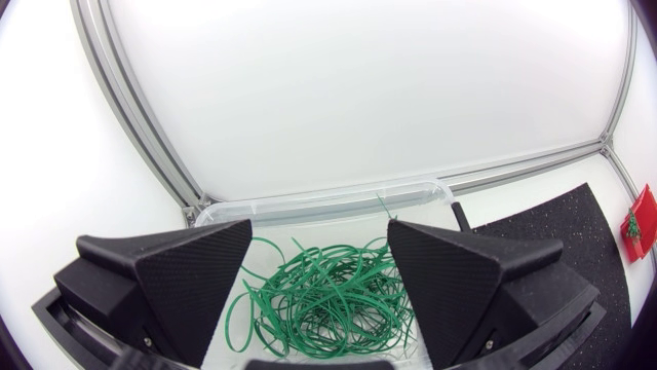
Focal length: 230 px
<question>How much is the distance from the bin at pixel <329, 200> to pixel <438, 187>?</question>
<answer>About 0.120 metres, straight-line.</answer>
<question>How much is the distance from pixel <390, 34> to pixel <446, 78>?</question>
<answer>About 0.109 metres, straight-line.</answer>
<question>How much is the distance from pixel <395, 143> to pixel <163, 135>?</question>
<answer>About 0.374 metres, straight-line.</answer>
<question>How much is the distance from pixel <243, 184> to pixel <480, 179>?</question>
<answer>About 0.461 metres, straight-line.</answer>
<question>Quick one: depth of pixel <243, 184>?</question>
<answer>That's 0.412 metres.</answer>
<question>Need the farther of pixel <480, 179> and the bin at pixel <329, 200> from the camera.</question>
<answer>Pixel <480, 179>, by depth.</answer>
<question>How far from the camera would you say pixel <395, 143> is?</question>
<answer>0.364 metres from the camera.</answer>
